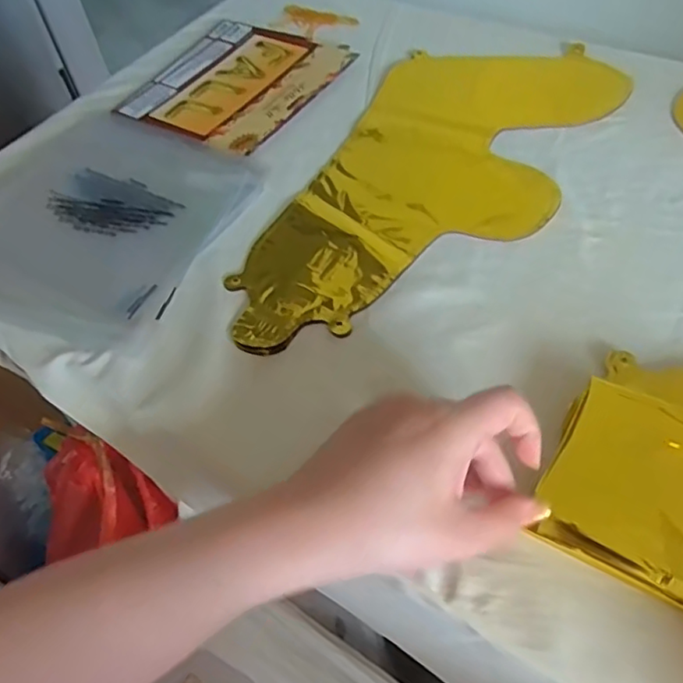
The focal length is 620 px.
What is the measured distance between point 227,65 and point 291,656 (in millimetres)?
575

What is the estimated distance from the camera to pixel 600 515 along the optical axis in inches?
12.81

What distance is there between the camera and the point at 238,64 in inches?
25.73

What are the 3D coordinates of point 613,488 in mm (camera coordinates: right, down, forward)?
(145, 78, 330)

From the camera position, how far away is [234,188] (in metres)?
0.51

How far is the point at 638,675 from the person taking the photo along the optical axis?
0.29m

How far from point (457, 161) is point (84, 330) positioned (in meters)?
0.33

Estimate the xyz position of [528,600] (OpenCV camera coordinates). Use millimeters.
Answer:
(94, 131, 311)

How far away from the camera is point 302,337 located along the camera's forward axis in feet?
1.40

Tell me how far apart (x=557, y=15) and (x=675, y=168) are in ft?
1.41

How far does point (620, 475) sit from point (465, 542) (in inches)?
3.92

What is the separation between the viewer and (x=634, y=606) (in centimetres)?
30.3

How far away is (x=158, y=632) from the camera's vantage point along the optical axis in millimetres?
310

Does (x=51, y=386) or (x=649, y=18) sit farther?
(x=649, y=18)

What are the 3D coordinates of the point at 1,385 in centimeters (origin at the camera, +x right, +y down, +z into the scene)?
(-88.2, 11.4, 160.4)

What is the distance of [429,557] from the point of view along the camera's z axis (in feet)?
0.96

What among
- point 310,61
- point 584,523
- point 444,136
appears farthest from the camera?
point 310,61

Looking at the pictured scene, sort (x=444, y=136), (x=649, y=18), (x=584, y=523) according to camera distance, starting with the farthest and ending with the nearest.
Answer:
(x=649, y=18)
(x=444, y=136)
(x=584, y=523)

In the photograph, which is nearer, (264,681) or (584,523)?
(584,523)

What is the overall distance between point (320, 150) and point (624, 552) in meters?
0.41

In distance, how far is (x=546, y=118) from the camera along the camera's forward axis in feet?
1.84

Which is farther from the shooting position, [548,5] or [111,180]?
[548,5]

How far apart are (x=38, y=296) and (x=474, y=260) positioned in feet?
1.07
